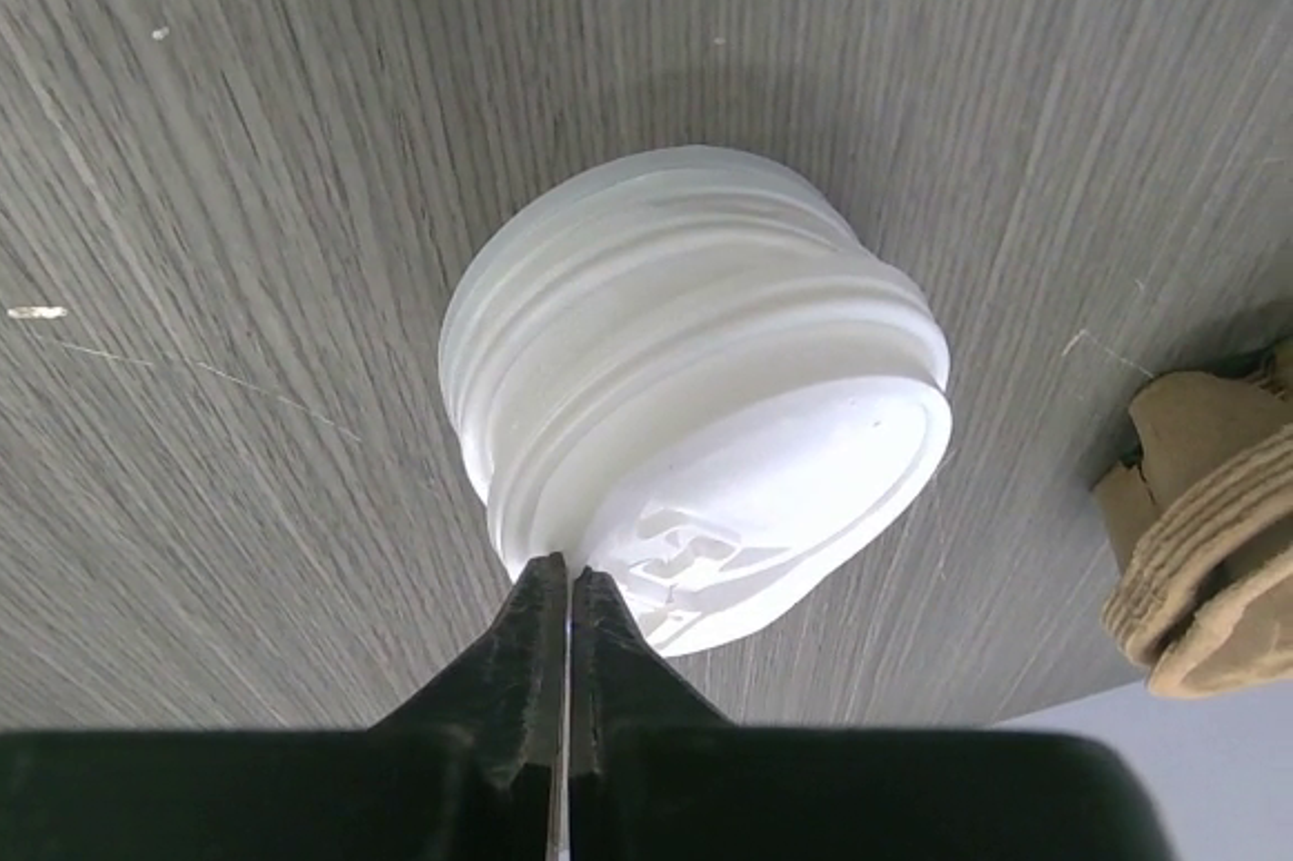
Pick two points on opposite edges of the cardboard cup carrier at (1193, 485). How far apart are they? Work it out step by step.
Real size ≈ 9.8 cm
Edge pixels: (1193, 370), (1193, 695)
Size in the image = 695 − 370 = 325 px
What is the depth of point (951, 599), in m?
0.321
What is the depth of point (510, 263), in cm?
15.0
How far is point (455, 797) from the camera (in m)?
0.039
